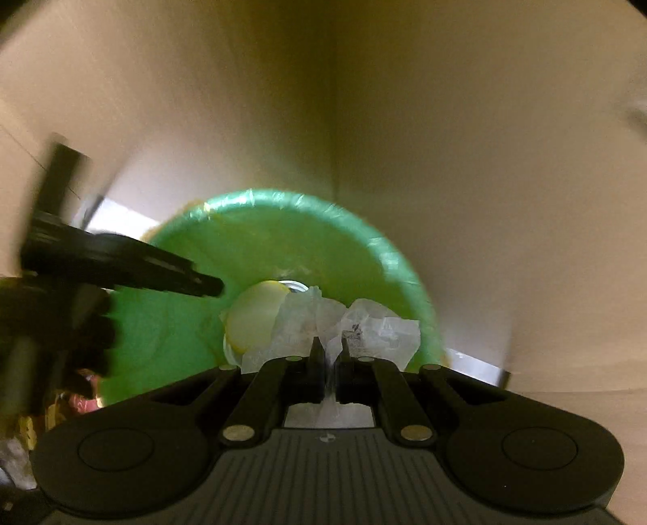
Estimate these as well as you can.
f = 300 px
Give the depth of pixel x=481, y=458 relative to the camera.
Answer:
It's 4.4 centimeters away.
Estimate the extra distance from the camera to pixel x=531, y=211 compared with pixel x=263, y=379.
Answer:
8.4 centimeters.
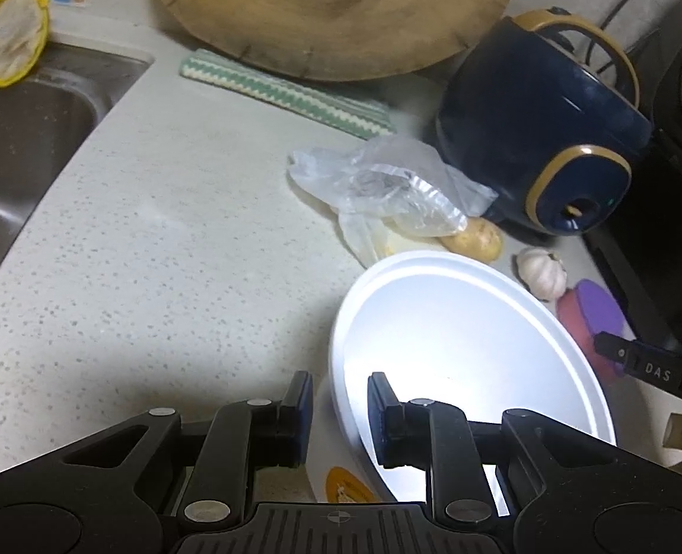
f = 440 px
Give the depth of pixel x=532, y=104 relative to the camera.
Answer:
It's 34.2 centimeters away.
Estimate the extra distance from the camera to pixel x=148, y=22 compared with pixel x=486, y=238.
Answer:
12.3 centimeters.
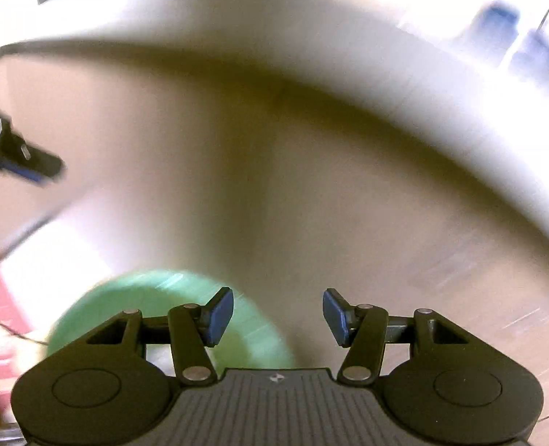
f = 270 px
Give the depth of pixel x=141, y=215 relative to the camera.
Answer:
It's 23.4 centimeters away.
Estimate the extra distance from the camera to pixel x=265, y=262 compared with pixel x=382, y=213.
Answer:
5.3 centimeters.
